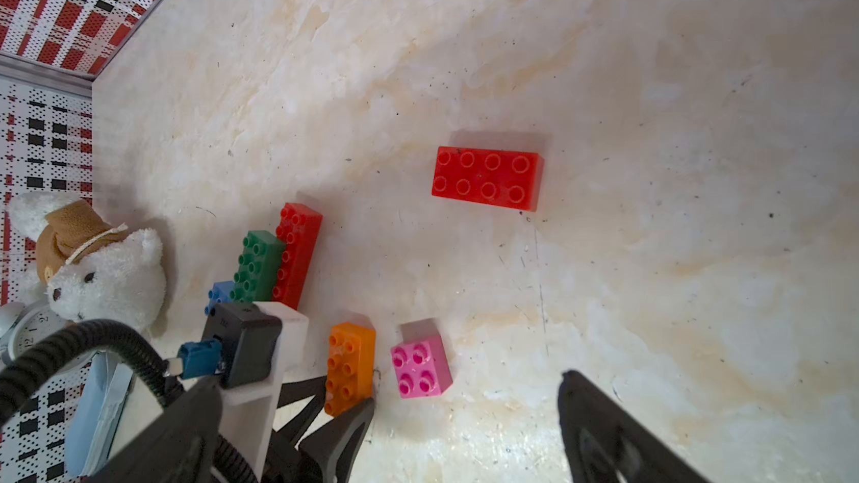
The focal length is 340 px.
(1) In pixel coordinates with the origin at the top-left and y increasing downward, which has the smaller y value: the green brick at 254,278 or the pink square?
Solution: the green brick
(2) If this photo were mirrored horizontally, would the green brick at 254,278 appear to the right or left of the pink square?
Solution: right
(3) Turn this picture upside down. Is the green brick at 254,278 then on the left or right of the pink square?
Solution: right
